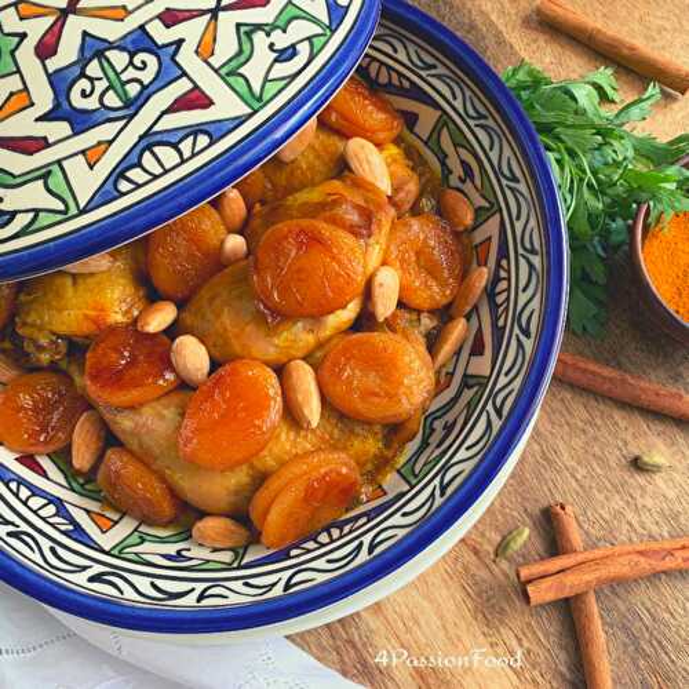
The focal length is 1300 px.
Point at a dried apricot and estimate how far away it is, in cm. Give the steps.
Position in the image: (376, 378)
Opposite edges: (319, 372), (434, 382)
Span in pixels = sqrt((434 - 319)**2 + (382 - 372)**2) = 115 px
Actual span ~ 4.2 cm
Distance from the camera = focal length * actual span / span in pixels = 1300 * 4.2 / 115 = 47.5 cm
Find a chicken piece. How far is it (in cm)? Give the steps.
Position in the image: (243, 478)
Opposite edges: (124, 445), (386, 454)
Span in pixels = sqrt((386 - 124)**2 + (454 - 445)**2) = 262 px
Actual span ~ 9.6 cm
Distance from the camera = focal length * actual span / span in pixels = 1300 * 9.6 / 262 = 47.6 cm
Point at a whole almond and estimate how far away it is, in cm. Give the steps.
Position in the image: (302, 393)
Opposite edges: (294, 361), (310, 427)
Span in pixels = sqrt((310 - 294)**2 + (427 - 361)**2) = 68 px
Actual span ~ 2.5 cm
Distance from the camera = focal length * actual span / span in pixels = 1300 * 2.5 / 68 = 47.8 cm
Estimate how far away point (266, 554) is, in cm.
47.6
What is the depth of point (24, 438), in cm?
49.3
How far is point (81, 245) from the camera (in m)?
0.43
